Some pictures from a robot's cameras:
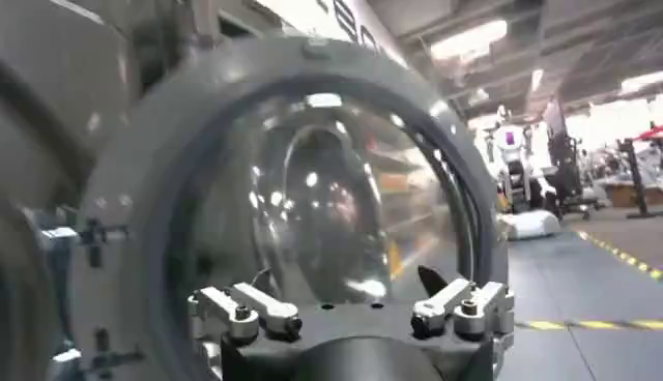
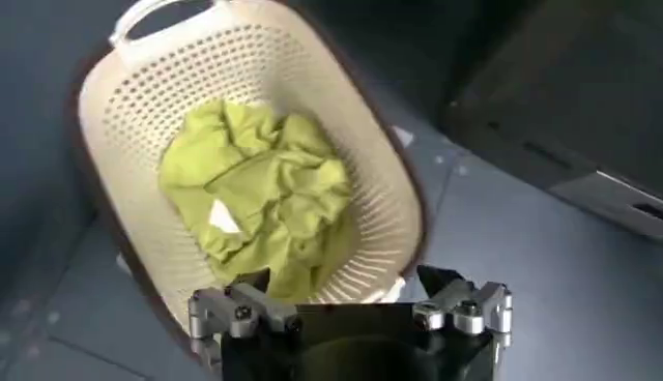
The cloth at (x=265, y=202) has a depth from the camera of 51 centimetres.
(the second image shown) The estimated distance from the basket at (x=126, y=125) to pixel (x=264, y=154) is 19 centimetres.
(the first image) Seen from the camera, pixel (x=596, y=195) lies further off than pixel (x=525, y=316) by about 353 centimetres.
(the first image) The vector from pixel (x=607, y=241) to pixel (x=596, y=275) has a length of 137 centimetres.
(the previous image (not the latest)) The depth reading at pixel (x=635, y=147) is 483 centimetres.
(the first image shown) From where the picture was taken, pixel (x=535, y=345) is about 135 centimetres away.
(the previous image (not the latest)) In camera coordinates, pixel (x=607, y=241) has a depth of 320 centimetres.
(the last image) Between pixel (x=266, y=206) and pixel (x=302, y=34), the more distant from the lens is pixel (x=266, y=206).
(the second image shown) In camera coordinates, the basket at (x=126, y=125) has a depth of 45 centimetres.
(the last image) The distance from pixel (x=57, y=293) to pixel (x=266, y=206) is 34 centimetres.
